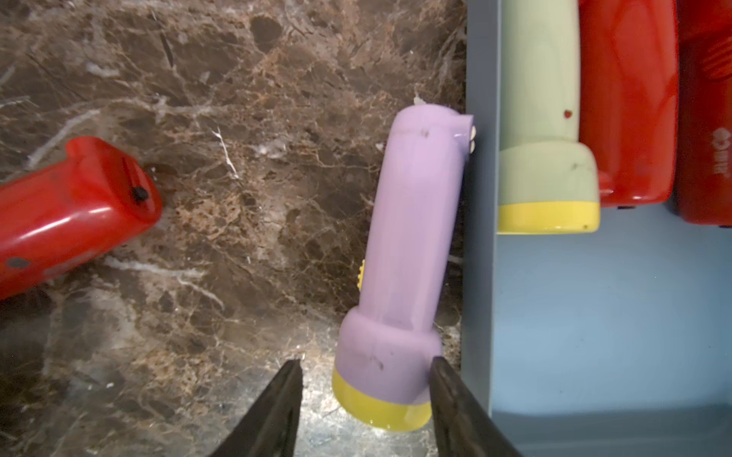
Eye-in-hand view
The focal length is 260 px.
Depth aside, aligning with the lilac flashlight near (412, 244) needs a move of 19 mm right and 36 mm up.
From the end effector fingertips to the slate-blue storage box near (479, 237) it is 70 mm.
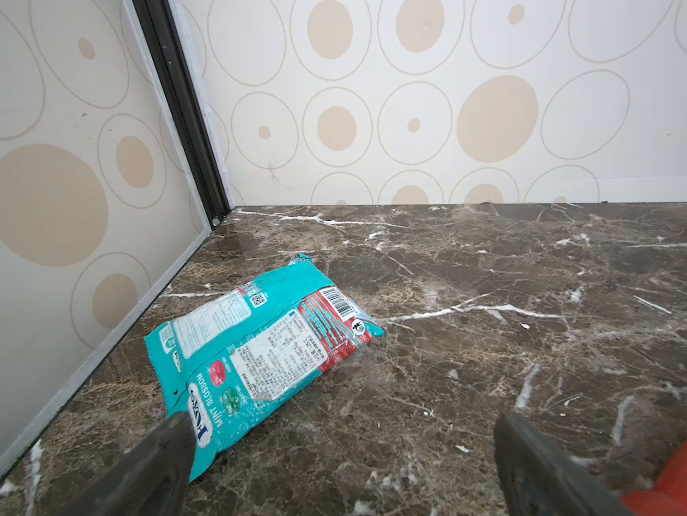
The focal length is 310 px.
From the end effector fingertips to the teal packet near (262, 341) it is 153 mm.
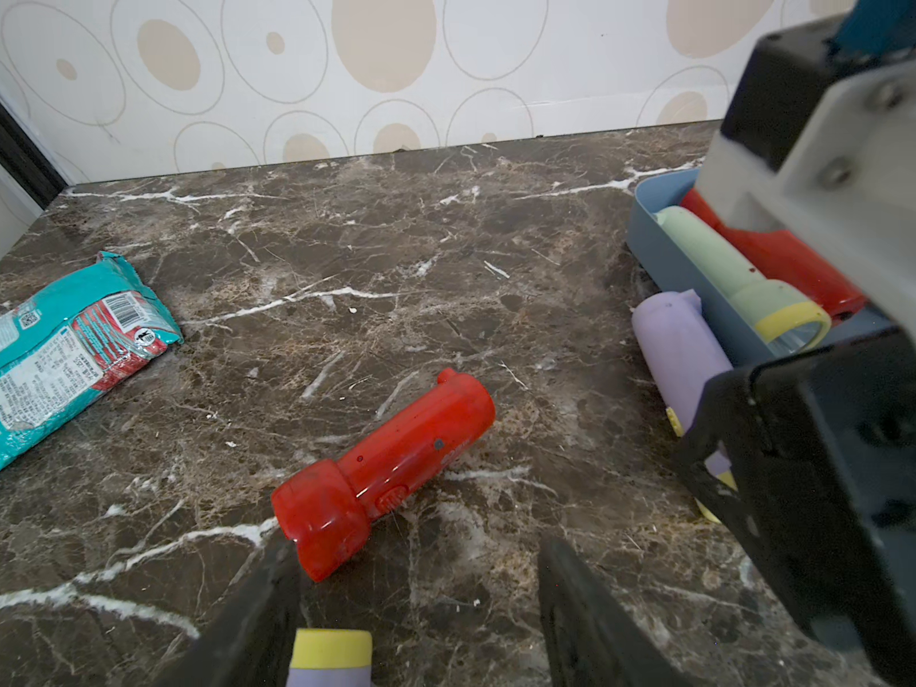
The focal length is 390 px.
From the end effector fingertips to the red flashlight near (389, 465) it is 95 mm.
